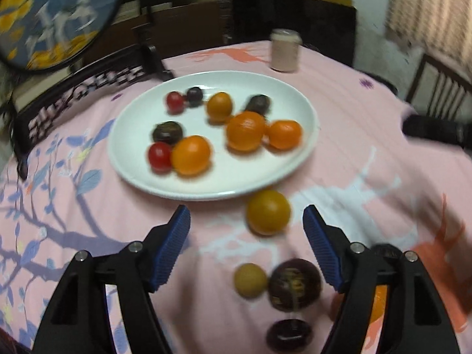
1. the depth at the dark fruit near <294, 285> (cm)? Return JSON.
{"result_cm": 11.2}
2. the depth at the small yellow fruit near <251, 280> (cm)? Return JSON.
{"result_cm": 11.7}
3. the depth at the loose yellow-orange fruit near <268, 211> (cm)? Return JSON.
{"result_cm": 14.6}
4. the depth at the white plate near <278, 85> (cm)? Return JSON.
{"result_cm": 29.2}
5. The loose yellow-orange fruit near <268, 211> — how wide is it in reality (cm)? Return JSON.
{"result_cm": 3.6}
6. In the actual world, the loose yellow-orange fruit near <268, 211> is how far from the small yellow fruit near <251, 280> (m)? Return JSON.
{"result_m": 0.052}
